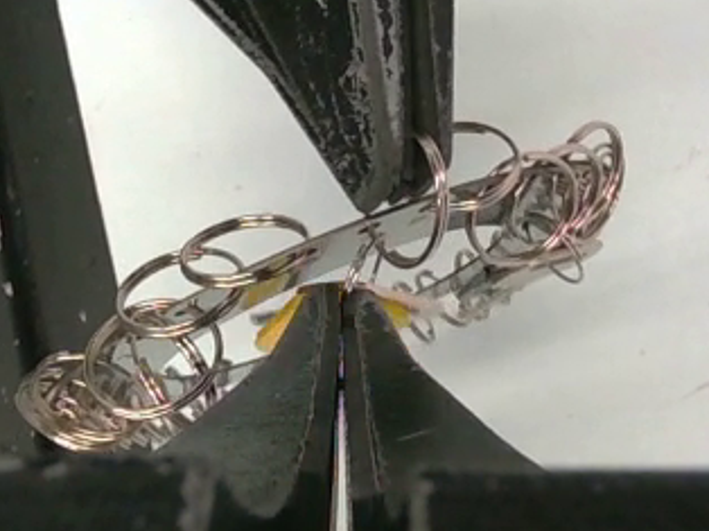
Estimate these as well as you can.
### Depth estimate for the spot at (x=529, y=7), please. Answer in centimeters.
roughly 39.9 centimeters

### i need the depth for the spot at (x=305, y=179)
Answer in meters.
roughly 0.376 meters

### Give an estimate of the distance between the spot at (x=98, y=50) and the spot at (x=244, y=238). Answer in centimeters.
roughly 10.8 centimeters

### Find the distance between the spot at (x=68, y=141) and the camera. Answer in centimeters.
roughly 37.5 centimeters

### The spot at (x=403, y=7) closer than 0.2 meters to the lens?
yes

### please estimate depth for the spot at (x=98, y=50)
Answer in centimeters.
roughly 38.3 centimeters

